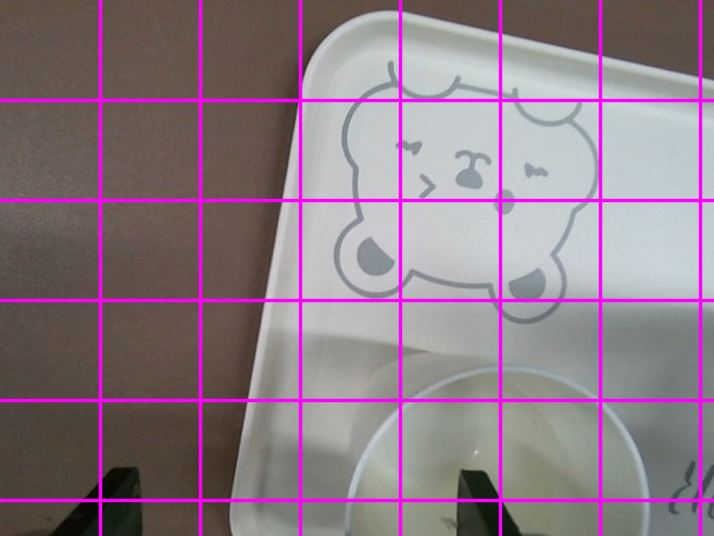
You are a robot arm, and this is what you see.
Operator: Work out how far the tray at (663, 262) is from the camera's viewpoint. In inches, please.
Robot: About 9 in
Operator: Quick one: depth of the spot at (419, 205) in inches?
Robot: About 8 in
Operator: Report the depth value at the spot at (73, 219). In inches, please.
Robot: About 8 in
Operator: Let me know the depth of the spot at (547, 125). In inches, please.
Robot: About 9 in
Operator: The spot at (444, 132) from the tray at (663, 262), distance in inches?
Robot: About 4 in
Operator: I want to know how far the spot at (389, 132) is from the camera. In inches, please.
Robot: About 8 in
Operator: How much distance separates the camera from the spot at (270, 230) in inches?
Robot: About 8 in
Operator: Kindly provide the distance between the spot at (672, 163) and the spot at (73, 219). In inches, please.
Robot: About 9 in
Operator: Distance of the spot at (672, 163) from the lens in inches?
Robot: About 9 in
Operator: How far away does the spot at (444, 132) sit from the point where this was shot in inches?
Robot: About 8 in
